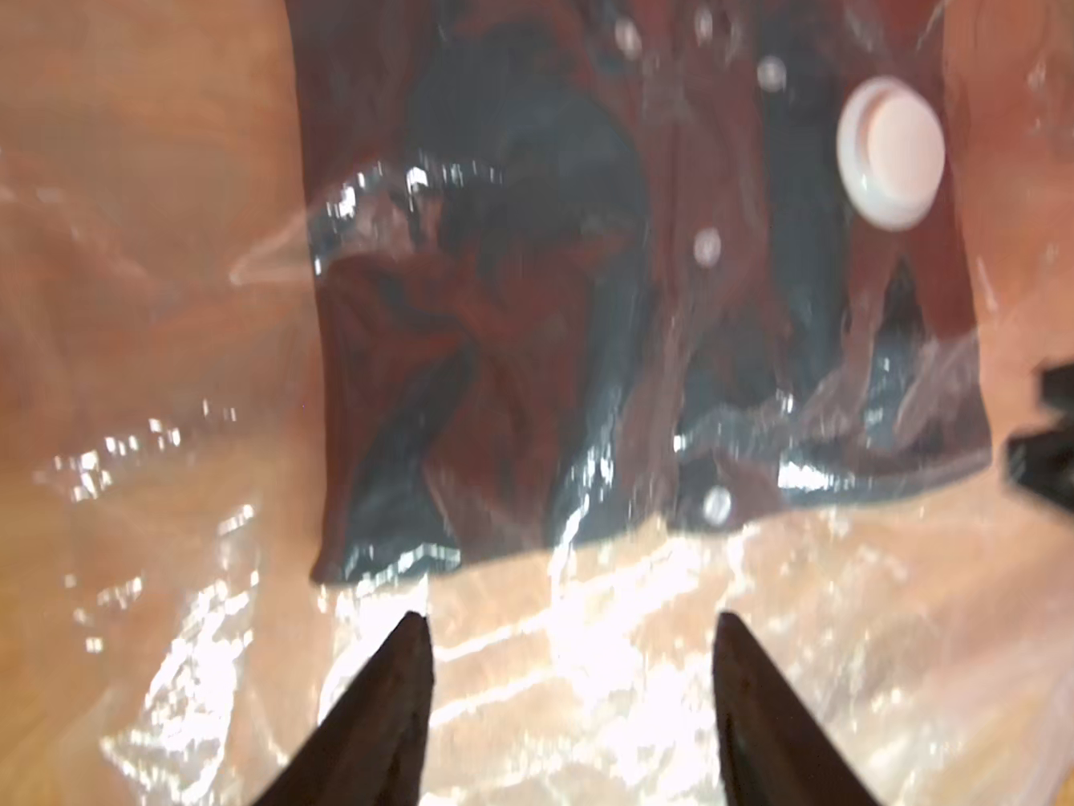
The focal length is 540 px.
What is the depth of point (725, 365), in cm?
19.0
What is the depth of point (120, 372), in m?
0.17
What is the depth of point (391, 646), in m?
0.08
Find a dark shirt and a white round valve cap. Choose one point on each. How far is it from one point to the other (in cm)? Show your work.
Dark shirt: pixel (625, 324), depth ≈ 17.4 cm
White round valve cap: pixel (892, 151), depth ≈ 19.4 cm
Difference across the image ≈ 11.5 cm
Depth difference = 19.4 - 17.4 = 2.0 cm
Total distance = √(difference across the image² + depth difference²) = √(11.5² + 2.0²) = 11.7 cm
